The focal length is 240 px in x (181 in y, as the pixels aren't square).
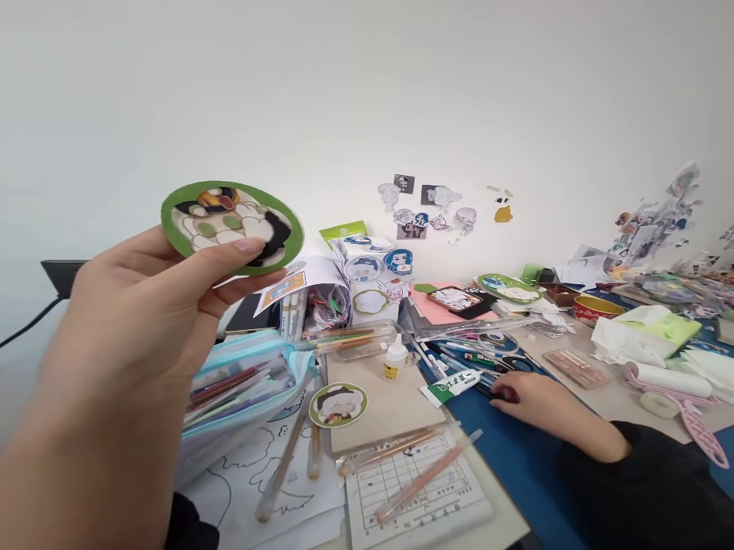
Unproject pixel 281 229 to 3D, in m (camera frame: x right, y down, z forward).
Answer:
(-0.047, -0.036, 0.154)

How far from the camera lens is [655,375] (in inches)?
12.18

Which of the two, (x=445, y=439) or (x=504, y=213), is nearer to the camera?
(x=445, y=439)

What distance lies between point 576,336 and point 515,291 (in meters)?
0.187

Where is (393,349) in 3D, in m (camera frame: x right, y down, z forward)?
(0.039, 0.136, 0.337)

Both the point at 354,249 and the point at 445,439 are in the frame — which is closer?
the point at 445,439

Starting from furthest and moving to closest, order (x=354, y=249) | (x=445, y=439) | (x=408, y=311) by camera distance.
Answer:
(x=408, y=311) > (x=354, y=249) > (x=445, y=439)

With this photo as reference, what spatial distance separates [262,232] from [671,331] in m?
0.713

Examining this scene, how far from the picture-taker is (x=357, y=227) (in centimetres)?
56.5

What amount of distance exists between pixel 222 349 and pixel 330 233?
0.345m

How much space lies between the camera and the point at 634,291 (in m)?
0.571

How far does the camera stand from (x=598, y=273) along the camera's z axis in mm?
826

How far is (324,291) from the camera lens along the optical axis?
1.782 feet

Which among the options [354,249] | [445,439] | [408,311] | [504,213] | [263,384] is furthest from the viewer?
[504,213]

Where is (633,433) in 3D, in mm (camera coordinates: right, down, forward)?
(275, 222, 201)

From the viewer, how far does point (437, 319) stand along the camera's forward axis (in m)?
0.444

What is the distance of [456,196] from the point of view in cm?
57.8

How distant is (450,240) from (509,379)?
48.3 centimetres

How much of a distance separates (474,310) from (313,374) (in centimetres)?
32.4

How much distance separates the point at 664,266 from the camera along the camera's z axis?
101.2cm

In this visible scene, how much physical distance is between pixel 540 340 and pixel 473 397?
0.828 feet

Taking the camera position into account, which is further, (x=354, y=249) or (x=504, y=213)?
(x=504, y=213)

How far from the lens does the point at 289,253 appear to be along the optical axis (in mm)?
161
